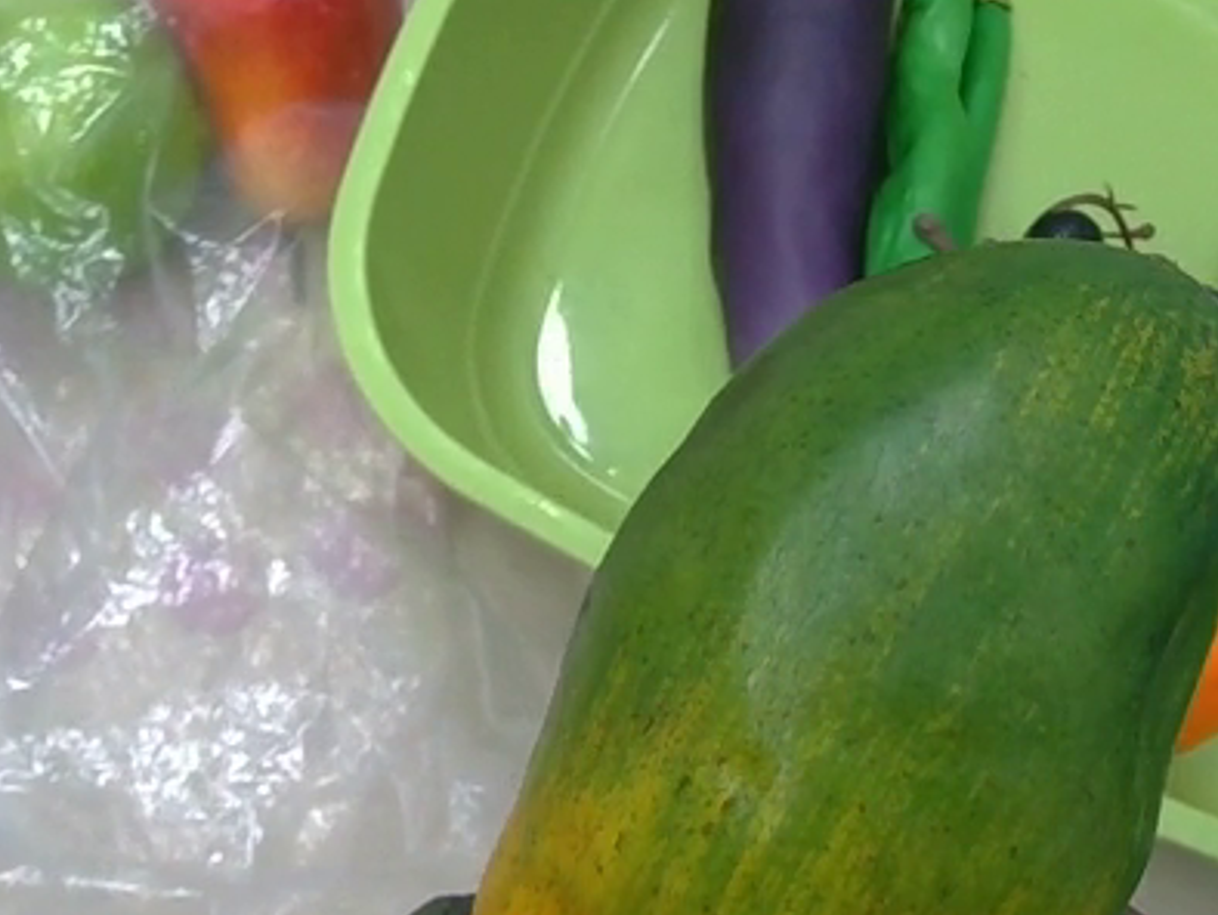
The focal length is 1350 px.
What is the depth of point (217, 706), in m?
0.342
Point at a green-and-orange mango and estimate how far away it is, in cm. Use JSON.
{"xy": [873, 761], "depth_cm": 10.7}
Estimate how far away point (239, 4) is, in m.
0.320
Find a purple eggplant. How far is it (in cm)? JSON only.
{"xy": [799, 47], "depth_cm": 34.2}
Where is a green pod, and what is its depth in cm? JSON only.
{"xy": [935, 91], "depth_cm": 35.2}
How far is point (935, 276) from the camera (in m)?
0.124
